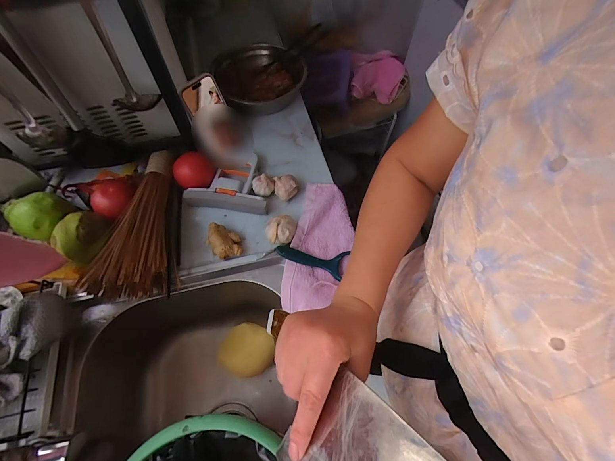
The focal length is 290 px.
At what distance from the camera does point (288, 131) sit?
634 millimetres

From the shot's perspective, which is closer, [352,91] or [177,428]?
[177,428]

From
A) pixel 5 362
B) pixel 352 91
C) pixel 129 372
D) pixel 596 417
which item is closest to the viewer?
pixel 596 417

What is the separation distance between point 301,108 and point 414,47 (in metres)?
0.712

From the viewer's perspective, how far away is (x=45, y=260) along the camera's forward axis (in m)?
0.399

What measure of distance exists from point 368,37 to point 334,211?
30.99 inches

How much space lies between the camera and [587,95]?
12.4cm

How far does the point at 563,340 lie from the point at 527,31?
145 mm

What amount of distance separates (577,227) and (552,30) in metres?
0.093

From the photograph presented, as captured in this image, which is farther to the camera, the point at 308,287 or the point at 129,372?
the point at 129,372

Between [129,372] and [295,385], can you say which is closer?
[295,385]

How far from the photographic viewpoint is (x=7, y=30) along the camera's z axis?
0.323 meters

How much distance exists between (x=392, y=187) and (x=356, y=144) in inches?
37.42

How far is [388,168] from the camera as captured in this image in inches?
13.29

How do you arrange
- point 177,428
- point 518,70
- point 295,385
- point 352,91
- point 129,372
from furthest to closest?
point 352,91
point 129,372
point 177,428
point 295,385
point 518,70

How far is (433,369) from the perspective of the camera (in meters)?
0.264

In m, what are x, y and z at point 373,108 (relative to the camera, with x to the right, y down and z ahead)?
(0.247, -0.458, 1.100)

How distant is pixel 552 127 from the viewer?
0.435 ft

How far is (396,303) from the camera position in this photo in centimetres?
35.6

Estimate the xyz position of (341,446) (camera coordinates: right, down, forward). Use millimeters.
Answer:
(23, 148, 202)

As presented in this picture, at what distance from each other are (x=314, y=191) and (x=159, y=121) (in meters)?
0.300

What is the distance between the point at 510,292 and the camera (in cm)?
14.4

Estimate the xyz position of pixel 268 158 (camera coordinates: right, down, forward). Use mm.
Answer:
(-79, -145, 588)
